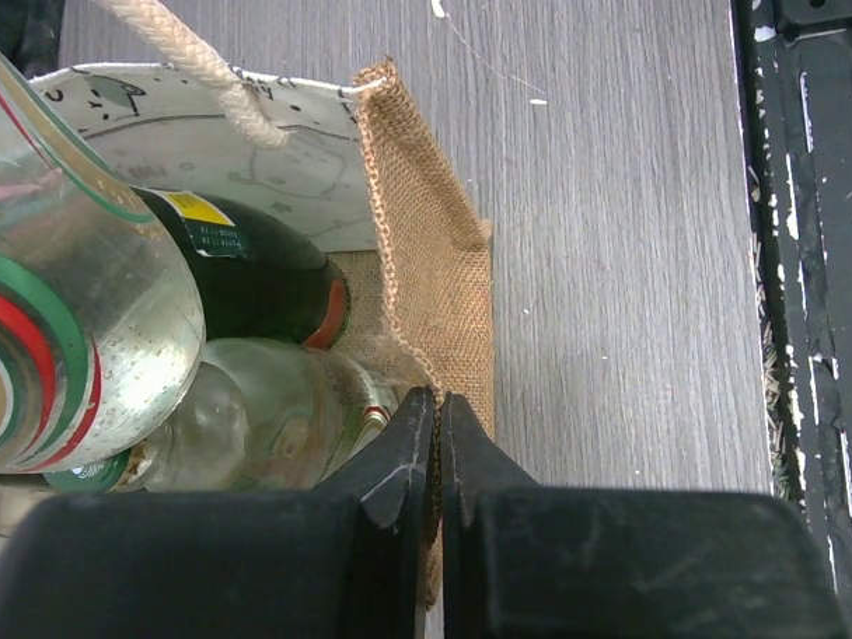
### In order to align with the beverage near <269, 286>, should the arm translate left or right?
left

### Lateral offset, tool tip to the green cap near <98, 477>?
left by 7.9 cm

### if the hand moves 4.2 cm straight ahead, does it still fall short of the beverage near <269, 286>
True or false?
true

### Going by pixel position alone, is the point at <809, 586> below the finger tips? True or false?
true

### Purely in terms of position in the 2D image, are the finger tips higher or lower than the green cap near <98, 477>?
higher

